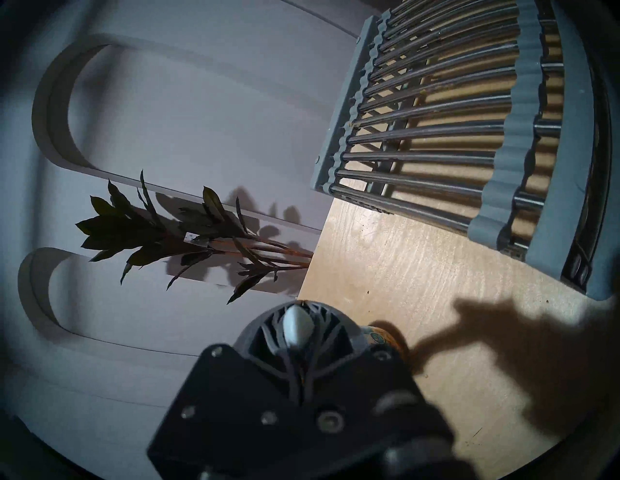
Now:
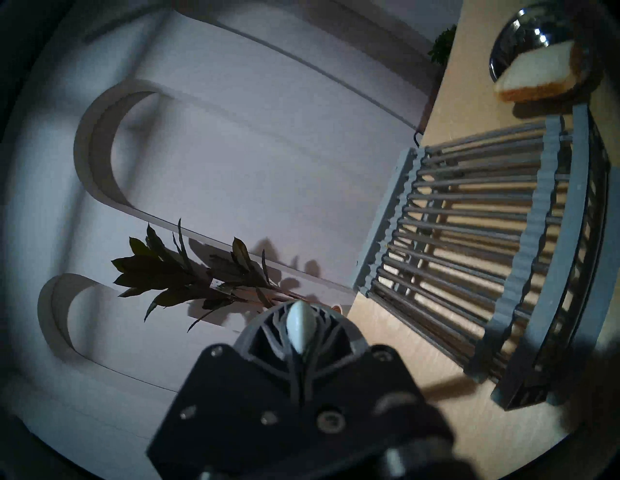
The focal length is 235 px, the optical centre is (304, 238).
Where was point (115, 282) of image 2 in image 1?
[83, 246]
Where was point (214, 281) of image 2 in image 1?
[188, 234]
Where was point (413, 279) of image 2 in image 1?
[389, 175]
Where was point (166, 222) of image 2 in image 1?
[130, 179]
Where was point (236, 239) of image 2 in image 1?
[206, 188]
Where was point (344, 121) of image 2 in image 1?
[315, 51]
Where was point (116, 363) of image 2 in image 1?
[103, 333]
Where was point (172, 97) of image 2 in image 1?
[127, 46]
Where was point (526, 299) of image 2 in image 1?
[532, 164]
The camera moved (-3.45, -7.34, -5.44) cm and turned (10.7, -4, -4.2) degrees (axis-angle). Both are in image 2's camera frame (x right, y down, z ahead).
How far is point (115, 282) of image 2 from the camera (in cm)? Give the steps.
Same point in image 1: (83, 246)
Lens distortion: too large to triangulate
Depth: about 100.6 cm
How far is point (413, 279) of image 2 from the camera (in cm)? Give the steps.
Same point in image 1: (389, 175)
Lens distortion: small
With the camera's turn undone = (389, 175) rotated by (-10.7, 4, 4.2) degrees = (408, 226)
Parallax in y = 226 - 279 = -53 px
Pixels from centre = 226 - 238 = -12 px
Depth = (focal length * move down - pixels from centre * move ahead) / parallax = (235 * (-7.34) - (-12) * (-5.44)) / (-53) = (-1724.9 - 65.28) / (-53) = -1790.18 / (-53) = 33.8 cm
